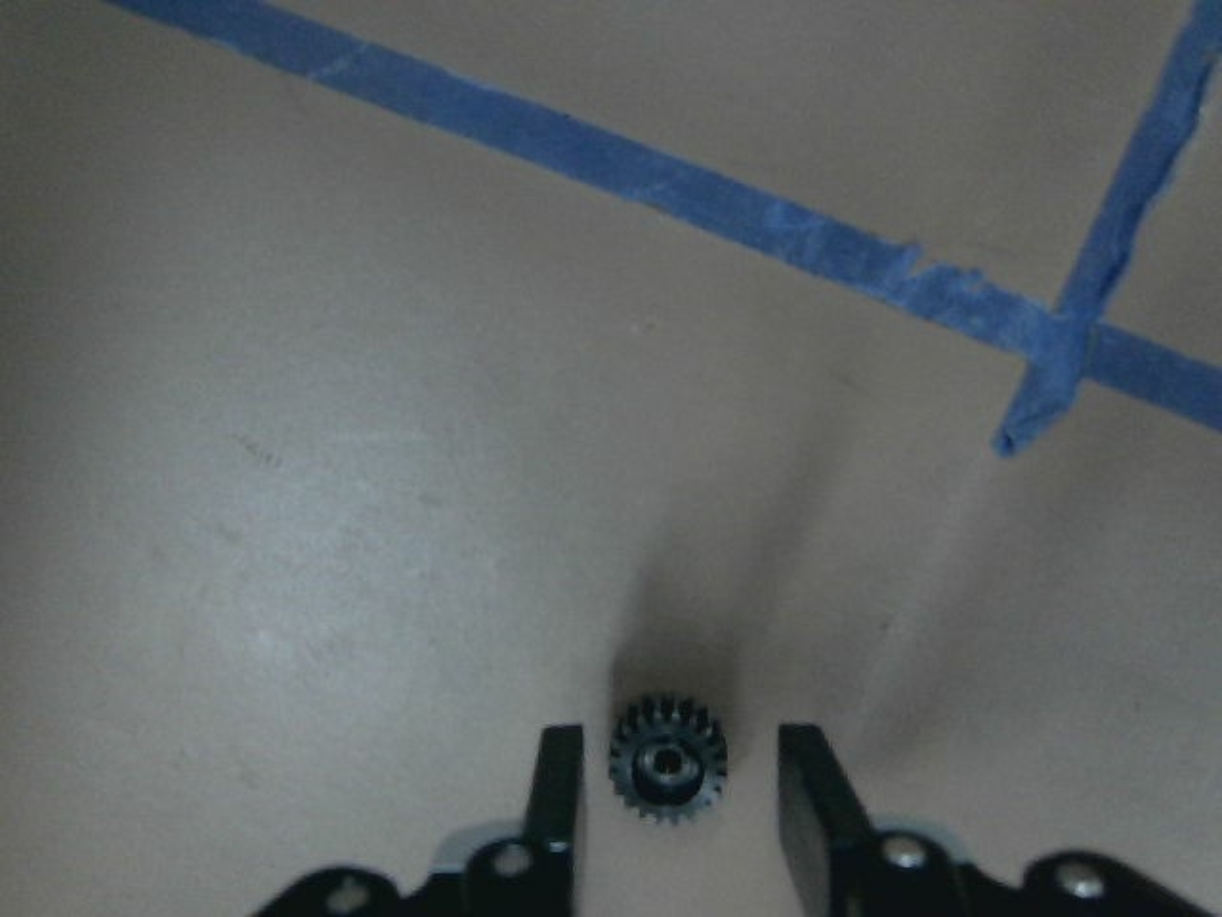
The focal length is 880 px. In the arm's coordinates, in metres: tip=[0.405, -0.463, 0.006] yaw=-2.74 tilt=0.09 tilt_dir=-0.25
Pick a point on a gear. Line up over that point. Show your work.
Gear: at (669, 746)
Where the gripper would land: (682, 784)
Gap right in the picture ~ -0.002 m
Gap up in the picture ~ 0.007 m
Picture right, in the arm's axes = (cos(yaw), sin(yaw)) = (cos(-2.74), sin(-2.74)) = (-0.920, -0.391)
Picture up, in the arm's axes = (-sin(yaw), cos(yaw)) = (0.391, -0.920)
Move = gap right * picture right + gap up * picture up = -0.002 * (-0.920, -0.391) + 0.007 * (0.391, -0.920) = (0.005, -0.006) m
New position = tip + move = (0.405, -0.463) + (0.005, -0.006) = (0.410, -0.469) m
Distance to move = sqrt(0.005**2 + (-0.006)**2) = 0.008 m
Lined up to begin with (within 0.02 m)? 0.008 < 0.02, so yes
